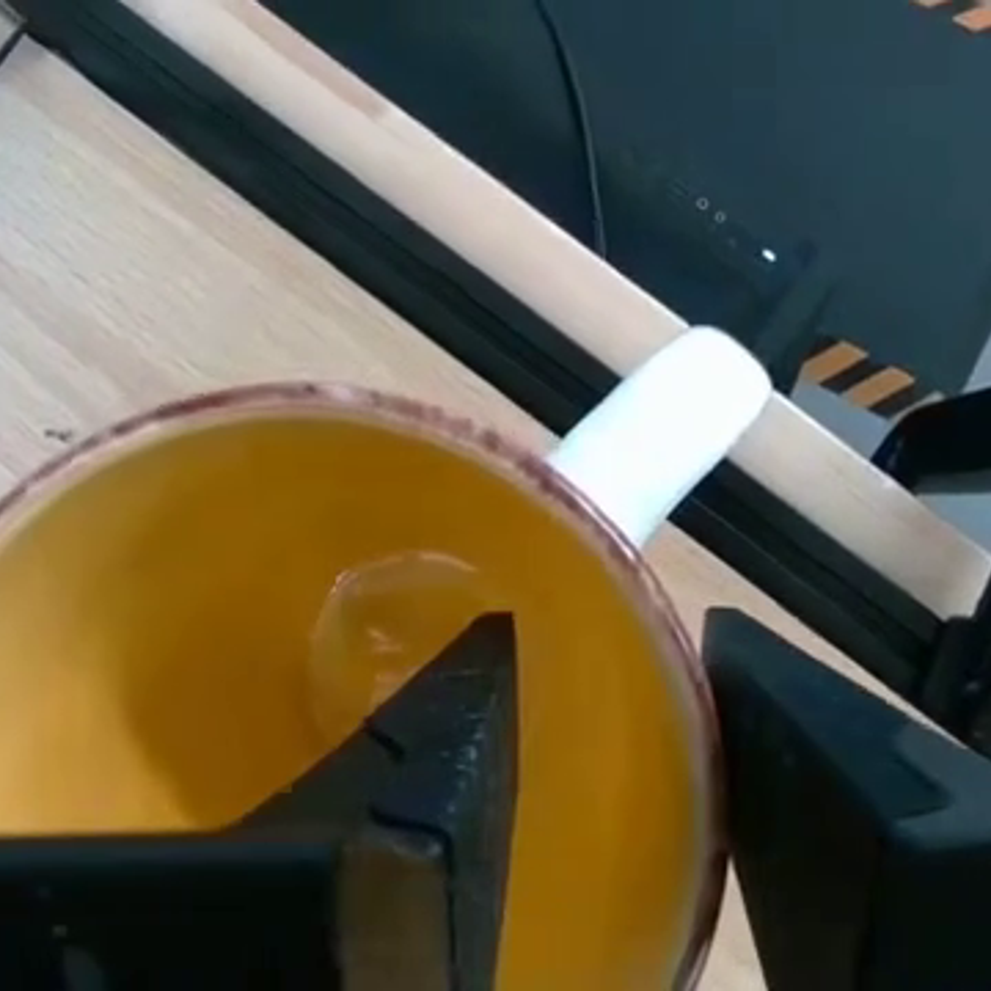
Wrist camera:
If we only count the gripper's forward direction, how far is the yellow-lined mug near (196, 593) from the fingertips in centimeters?
Answer: 0.8 cm
How far left or right of the fingertips is the yellow-lined mug?
A) left 5.4 cm B) right 5.4 cm
Answer: A)
wrist camera vertical offset from the tool axis to the yellow-lined mug
In centimeters, please.
Answer: Up 0.3 cm
